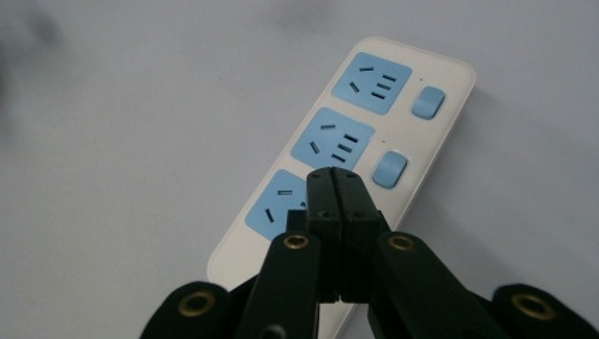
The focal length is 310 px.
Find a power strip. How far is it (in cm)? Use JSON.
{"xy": [353, 141], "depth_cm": 15.7}
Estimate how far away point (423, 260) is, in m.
0.06
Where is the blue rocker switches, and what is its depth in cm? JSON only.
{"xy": [390, 170], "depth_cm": 14.6}
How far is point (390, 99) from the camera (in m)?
0.16
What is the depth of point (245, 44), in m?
0.24
